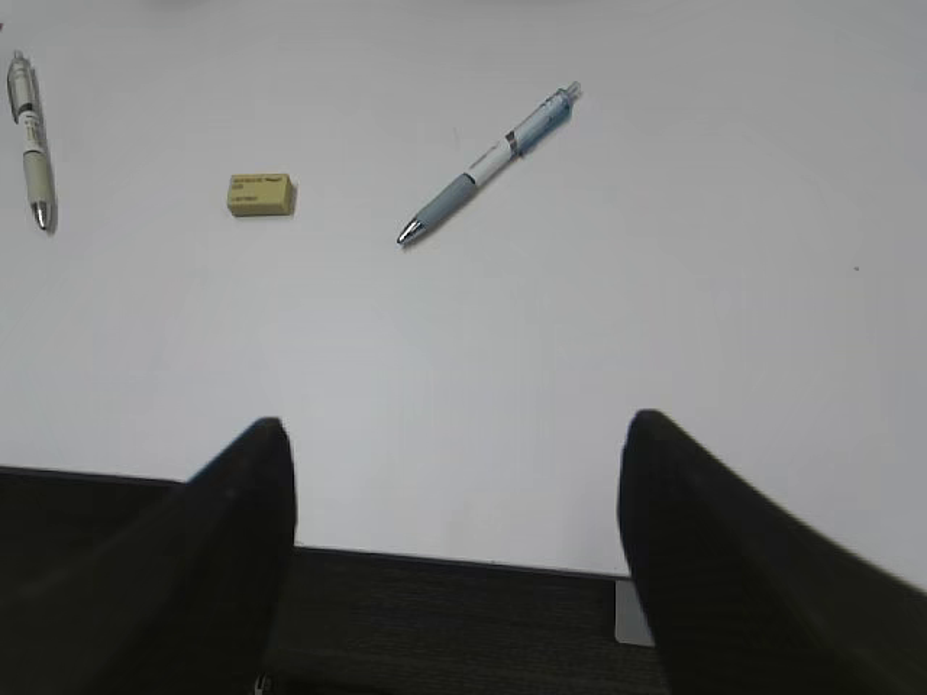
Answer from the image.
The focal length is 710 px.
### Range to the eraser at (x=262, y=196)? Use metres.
0.385 metres.

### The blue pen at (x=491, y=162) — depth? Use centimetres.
38.9 centimetres.

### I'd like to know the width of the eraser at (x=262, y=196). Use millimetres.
23 millimetres.

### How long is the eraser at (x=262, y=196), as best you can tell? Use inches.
1.4 inches.

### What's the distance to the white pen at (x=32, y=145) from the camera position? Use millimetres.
413 millimetres.

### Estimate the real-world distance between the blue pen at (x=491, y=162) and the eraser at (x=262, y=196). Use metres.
0.125 metres.

